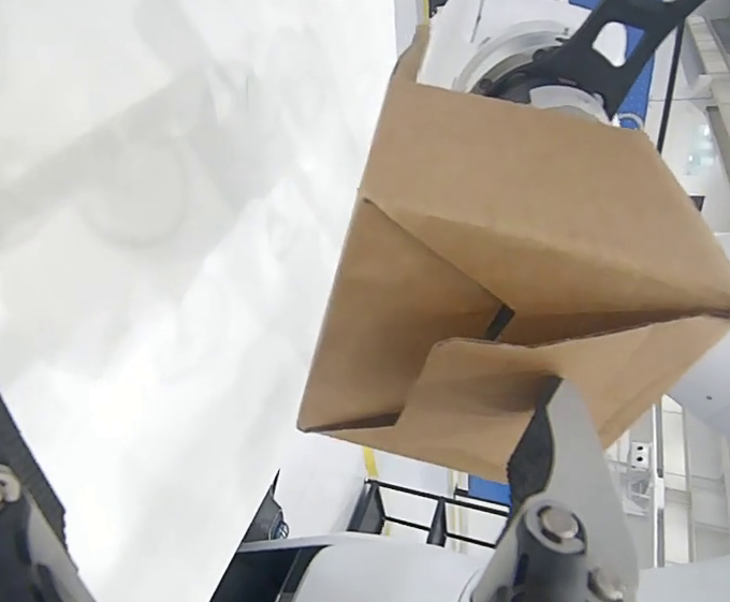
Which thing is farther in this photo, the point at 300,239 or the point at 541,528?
the point at 300,239

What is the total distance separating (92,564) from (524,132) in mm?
277

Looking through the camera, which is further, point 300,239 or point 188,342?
point 300,239

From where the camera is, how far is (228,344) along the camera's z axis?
358 mm

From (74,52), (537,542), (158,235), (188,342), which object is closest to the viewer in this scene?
(537,542)

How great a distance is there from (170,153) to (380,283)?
211mm

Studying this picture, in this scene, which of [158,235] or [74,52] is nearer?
[74,52]

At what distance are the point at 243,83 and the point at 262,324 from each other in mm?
173

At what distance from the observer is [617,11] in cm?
23.2

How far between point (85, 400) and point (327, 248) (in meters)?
0.315

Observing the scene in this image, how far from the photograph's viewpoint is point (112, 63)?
237 millimetres

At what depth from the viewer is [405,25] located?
2.577 m

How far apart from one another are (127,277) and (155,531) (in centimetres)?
16.0

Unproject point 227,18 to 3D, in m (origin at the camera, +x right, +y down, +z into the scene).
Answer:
(-0.084, -0.174, 0.322)

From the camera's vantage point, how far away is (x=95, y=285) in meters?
0.236

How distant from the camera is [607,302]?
4.55 inches

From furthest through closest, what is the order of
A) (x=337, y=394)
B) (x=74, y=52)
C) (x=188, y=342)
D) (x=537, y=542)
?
(x=188, y=342) > (x=74, y=52) > (x=337, y=394) > (x=537, y=542)

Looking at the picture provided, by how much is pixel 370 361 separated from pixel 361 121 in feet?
1.546

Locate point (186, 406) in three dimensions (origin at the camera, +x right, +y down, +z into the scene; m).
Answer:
(-0.114, 0.067, 0.315)

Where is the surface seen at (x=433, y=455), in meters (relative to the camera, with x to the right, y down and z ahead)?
(0.021, 0.046, 0.156)

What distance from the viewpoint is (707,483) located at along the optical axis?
16.055 feet

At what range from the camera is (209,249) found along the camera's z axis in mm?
327

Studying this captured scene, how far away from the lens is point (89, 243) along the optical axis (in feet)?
0.757
